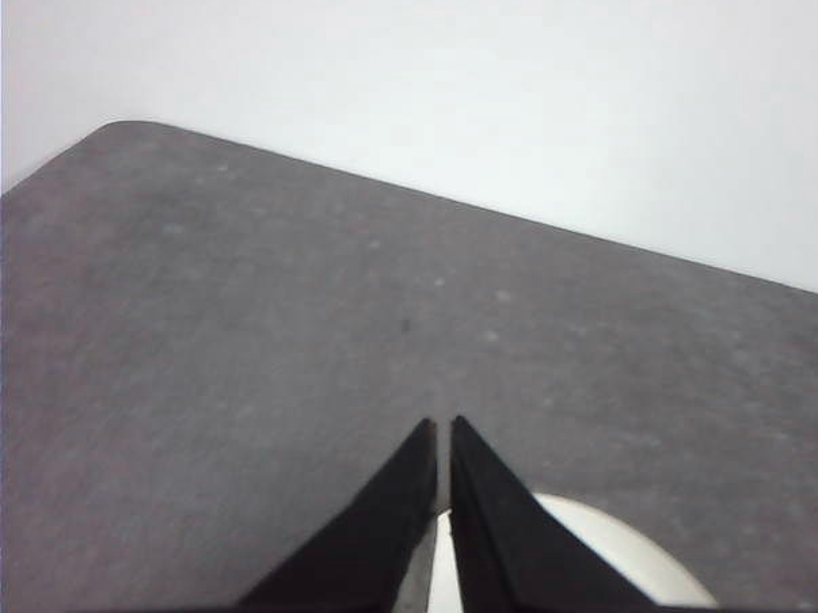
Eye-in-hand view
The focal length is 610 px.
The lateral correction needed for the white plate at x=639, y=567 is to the right.
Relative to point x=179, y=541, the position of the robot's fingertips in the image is higher.
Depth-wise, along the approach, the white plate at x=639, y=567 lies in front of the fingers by 16.4 cm.
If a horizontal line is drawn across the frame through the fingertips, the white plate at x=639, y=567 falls below it.
